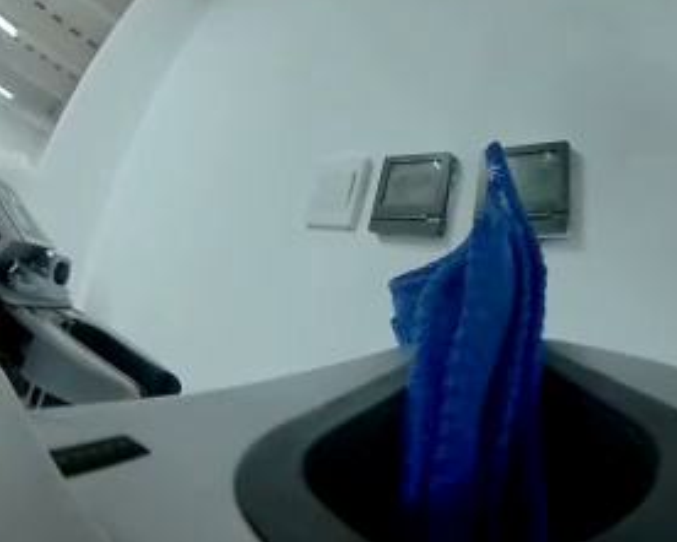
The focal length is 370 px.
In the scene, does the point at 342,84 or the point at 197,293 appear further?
the point at 197,293

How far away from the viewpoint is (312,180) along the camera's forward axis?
1.686 feet

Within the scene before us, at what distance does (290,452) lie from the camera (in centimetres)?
7.3

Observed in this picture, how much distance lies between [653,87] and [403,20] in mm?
387

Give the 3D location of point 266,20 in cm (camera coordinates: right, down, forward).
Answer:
(-22.3, -58.1, 83.0)

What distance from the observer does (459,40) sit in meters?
0.384

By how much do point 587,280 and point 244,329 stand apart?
43.3cm

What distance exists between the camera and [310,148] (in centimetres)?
53.6

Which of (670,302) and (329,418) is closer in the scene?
(329,418)

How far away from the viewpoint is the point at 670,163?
19.0cm

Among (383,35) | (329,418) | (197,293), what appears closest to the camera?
(329,418)

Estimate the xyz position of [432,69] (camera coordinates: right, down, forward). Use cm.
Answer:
(10.1, -24.4, 40.4)

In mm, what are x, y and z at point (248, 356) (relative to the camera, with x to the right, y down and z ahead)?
(-115, 109, 520)

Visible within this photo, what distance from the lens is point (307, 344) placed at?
446 mm

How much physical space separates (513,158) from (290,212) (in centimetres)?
32.3

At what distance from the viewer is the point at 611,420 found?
0.218 ft

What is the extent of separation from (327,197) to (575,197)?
310 mm

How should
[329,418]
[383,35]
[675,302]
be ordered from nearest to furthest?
[329,418] → [675,302] → [383,35]

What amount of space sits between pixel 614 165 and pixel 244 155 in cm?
60.1

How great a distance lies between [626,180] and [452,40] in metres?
0.300

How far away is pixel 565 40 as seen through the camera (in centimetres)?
27.8

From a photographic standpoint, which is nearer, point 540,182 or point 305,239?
point 540,182

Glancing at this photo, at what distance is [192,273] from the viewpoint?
2.251ft
